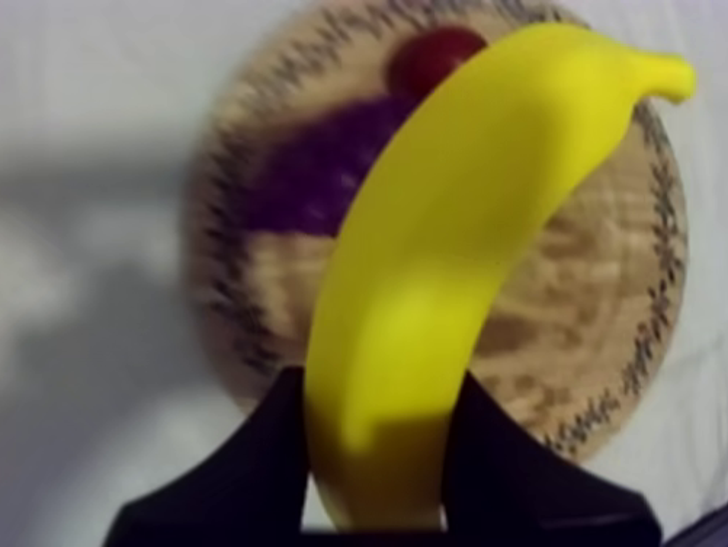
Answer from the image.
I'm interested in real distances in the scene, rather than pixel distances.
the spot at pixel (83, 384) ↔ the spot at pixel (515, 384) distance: 264 mm
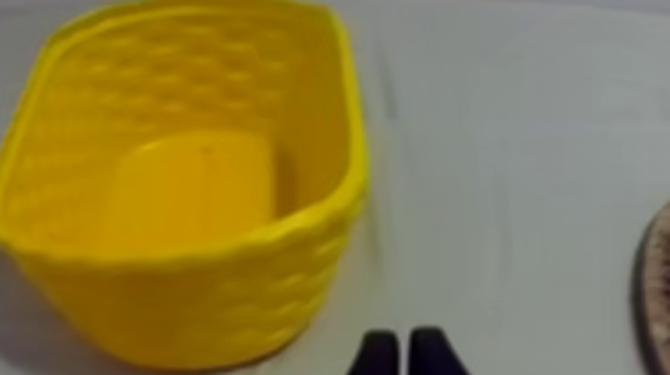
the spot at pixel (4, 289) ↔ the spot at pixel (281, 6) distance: 268 mm
